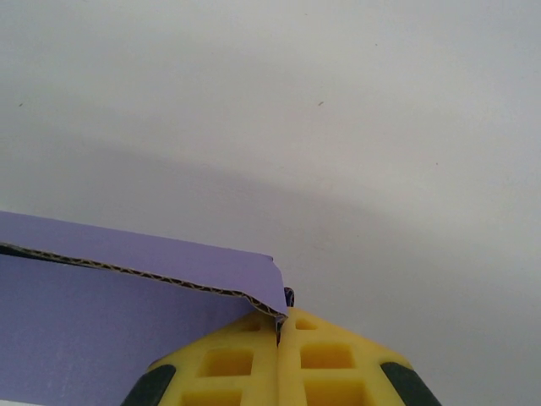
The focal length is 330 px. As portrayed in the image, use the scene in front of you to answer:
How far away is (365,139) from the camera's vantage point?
0.252 meters

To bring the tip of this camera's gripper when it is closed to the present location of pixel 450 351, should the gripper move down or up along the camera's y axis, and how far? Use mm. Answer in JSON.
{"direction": "down", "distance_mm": 54}

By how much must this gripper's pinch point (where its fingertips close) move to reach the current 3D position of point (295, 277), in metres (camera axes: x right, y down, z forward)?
(0.014, 0.012, 0.116)

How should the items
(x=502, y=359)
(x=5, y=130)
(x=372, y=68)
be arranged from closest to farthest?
(x=502, y=359) < (x=5, y=130) < (x=372, y=68)

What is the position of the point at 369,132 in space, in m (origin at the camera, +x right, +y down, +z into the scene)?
(0.075, -0.054, 0.255)

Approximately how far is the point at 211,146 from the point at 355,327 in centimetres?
15.7

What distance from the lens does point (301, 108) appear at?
260 mm

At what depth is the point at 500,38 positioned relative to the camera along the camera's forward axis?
30.2 cm

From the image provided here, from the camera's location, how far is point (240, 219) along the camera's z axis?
0.730ft

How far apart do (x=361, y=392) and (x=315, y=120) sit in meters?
0.221

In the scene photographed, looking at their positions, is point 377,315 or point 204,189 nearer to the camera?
point 377,315

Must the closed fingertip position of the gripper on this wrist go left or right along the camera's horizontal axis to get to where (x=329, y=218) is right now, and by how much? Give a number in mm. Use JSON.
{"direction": "right", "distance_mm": 38}

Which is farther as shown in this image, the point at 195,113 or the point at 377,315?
the point at 195,113

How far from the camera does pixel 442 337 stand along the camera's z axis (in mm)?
200

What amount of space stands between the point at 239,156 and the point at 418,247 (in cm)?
14.0

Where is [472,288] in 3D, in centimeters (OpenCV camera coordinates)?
(13.0, 5.6, 21.3)

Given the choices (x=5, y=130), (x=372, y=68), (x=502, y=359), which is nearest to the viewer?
(x=502, y=359)

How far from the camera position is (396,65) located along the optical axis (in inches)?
11.14

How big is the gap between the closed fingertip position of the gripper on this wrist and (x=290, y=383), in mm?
35

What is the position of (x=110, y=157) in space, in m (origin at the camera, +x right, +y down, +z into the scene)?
(-0.116, -0.032, 0.235)

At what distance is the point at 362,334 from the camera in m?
0.199

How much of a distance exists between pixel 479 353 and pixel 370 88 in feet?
0.672

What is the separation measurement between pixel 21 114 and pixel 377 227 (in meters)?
0.273

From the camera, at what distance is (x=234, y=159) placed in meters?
0.240

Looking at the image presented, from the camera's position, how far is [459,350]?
0.649ft

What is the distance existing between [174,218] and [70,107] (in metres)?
0.125

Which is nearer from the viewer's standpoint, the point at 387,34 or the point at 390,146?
the point at 390,146
